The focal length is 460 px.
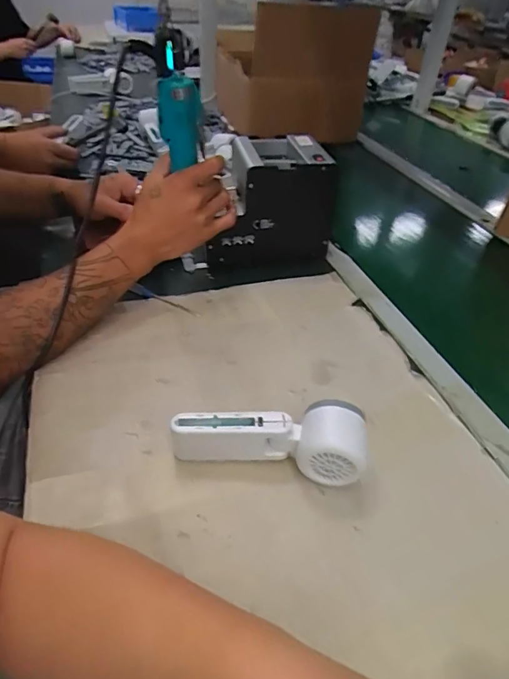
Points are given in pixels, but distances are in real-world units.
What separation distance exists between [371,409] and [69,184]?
501mm

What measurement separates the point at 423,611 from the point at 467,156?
142.0 centimetres

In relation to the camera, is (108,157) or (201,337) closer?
(201,337)

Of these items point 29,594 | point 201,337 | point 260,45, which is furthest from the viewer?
point 260,45

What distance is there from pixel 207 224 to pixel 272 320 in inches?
5.59

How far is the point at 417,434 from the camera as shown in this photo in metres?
0.450

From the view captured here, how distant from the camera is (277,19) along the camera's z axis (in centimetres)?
85.3

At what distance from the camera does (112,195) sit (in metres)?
0.625

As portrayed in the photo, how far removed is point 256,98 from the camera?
108.0 centimetres

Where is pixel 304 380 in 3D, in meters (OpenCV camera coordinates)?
(0.054, 0.044, 0.498)

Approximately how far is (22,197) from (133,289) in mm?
231

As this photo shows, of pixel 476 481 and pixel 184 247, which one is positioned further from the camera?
pixel 184 247

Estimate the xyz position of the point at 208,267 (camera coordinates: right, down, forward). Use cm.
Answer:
(-6.5, -10.2, 65.7)

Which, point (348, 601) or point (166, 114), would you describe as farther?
point (166, 114)

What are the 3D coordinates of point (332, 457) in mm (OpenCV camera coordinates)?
(64, 96, 375)

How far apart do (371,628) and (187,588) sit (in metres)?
0.145

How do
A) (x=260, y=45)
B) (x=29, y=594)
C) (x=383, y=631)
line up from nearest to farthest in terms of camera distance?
(x=29, y=594)
(x=383, y=631)
(x=260, y=45)

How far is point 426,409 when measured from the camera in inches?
18.52

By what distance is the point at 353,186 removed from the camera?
1.310 metres

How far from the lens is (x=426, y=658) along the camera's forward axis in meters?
0.301

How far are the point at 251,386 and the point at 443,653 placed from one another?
10.77 inches

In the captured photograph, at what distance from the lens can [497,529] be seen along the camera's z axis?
1.226 feet

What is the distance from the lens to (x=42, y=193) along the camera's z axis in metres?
0.656
